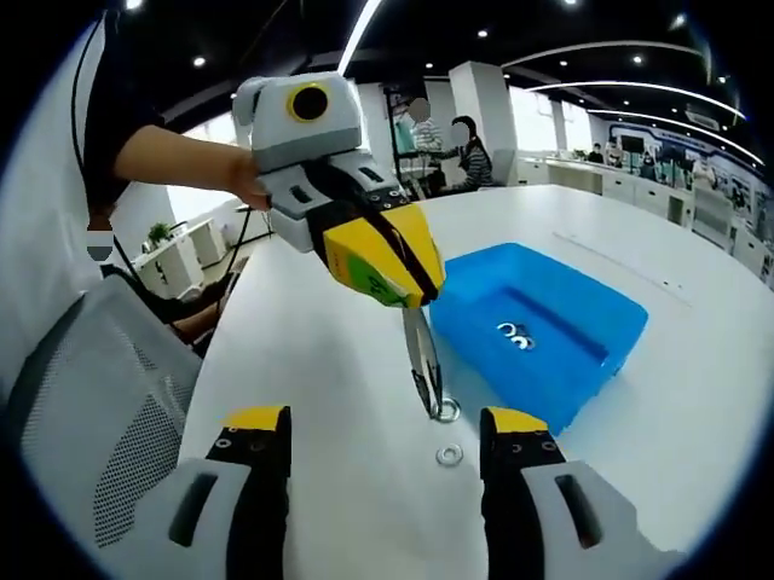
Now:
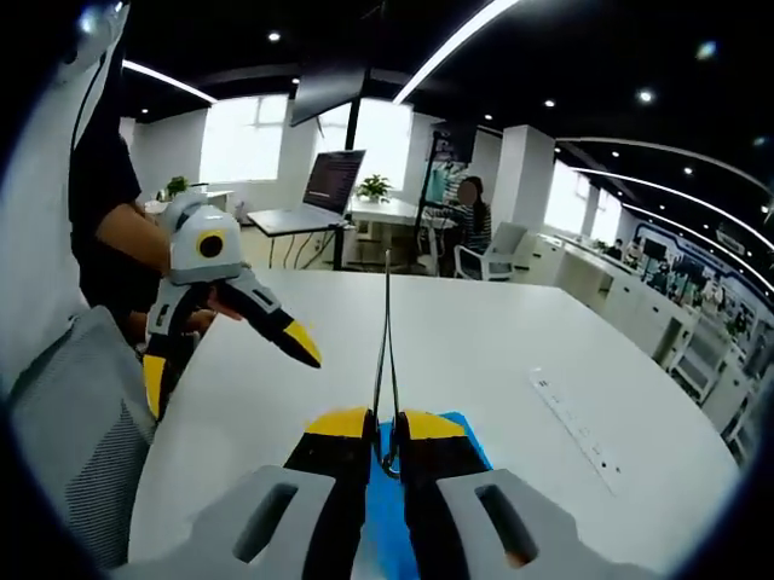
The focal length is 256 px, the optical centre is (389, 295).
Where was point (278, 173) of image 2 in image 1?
hidden
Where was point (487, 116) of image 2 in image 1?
[428, 65]
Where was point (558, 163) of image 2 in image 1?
[512, 89]
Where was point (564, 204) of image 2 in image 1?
[531, 126]
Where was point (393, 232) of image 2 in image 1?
hidden
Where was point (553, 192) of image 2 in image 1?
[516, 118]
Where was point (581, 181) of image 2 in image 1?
[540, 100]
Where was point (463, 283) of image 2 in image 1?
[463, 196]
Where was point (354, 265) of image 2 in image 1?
hidden
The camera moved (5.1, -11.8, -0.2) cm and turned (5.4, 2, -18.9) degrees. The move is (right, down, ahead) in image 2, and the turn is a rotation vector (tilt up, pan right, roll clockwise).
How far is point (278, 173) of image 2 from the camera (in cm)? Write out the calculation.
In image 1: hidden, so can't triangulate
Depth ≈ 376.4 cm
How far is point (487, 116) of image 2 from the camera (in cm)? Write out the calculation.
In image 1: (428, 65)
Lens distortion: too large to triangulate
Depth ≈ 347.2 cm
